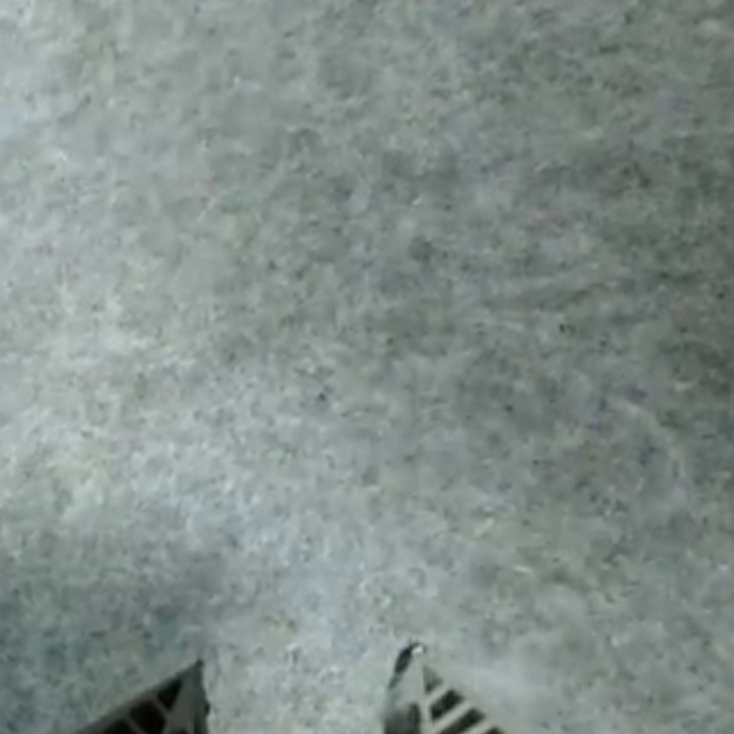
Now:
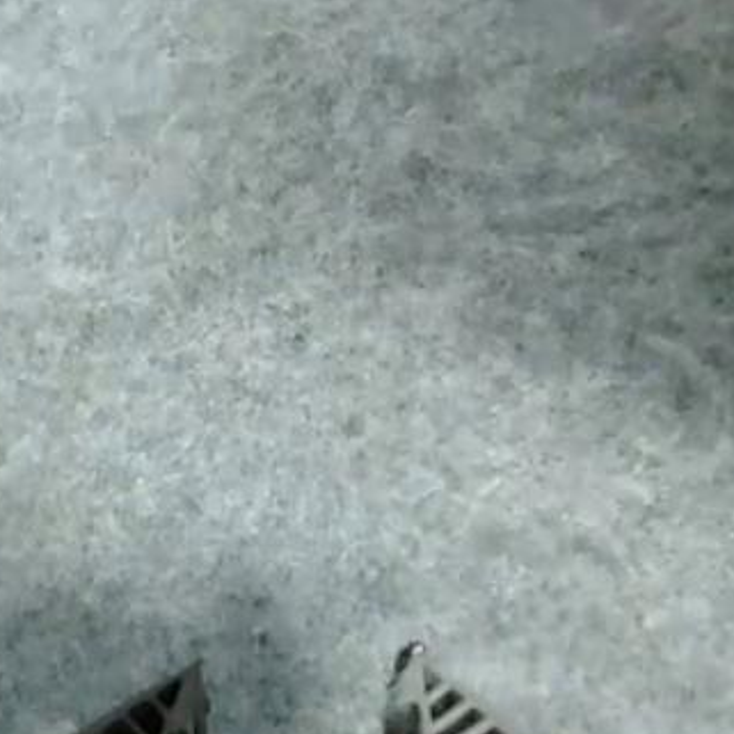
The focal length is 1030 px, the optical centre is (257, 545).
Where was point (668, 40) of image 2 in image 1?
[636, 142]
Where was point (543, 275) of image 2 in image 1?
[528, 347]
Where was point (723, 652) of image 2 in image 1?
[676, 667]
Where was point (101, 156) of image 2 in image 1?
[149, 234]
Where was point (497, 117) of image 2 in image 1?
[489, 207]
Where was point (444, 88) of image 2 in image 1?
[445, 180]
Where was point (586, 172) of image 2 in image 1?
[565, 257]
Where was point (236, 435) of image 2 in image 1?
[270, 481]
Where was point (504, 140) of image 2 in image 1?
[495, 228]
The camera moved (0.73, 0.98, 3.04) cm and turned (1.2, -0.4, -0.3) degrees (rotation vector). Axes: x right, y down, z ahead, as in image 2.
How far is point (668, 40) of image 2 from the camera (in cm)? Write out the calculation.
Match in image 1: (636, 142)
Lens distortion: small
With the camera's turn undone = (636, 142) rotated by (-1.2, 0.4, 0.3) degrees = (643, 168)
Disparity in y = 168 - 40 = 128 px
Pixels from centre = 168 - 545 = -377 px
Depth = (focal length * move down - pixels from centre * move ahead) / disparity = (1030 * 0.98 - (-377) * 3.04) / 128 = (1009.4 - (-1146.08)) / 128 = 2155.48 / 128 = 16.8 cm
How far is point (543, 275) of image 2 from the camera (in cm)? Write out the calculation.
Match in image 1: (528, 347)
Lens distortion: small
With the camera's turn undone = (528, 347) rotated by (-1.2, 0.4, 0.3) degrees = (536, 370)
Disparity in y = 370 - 275 = 95 px
Pixels from centre = 370 - 545 = -175 px
Depth = (focal length * move down - pixels from centre * move ahead) / disparity = (1030 * 0.98 - (-175) * 3.04) / 95 = (1009.4 - (-532)) / 95 = 1541.4 / 95 = 16.2 cm
